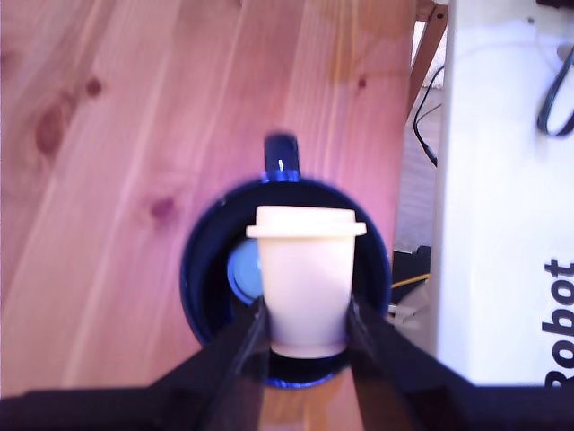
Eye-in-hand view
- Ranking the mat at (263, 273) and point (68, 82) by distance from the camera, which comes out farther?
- not in view
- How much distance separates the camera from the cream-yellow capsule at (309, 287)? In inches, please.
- 4.5in
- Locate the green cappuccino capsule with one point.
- not in frame
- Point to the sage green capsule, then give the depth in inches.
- sage green capsule not found
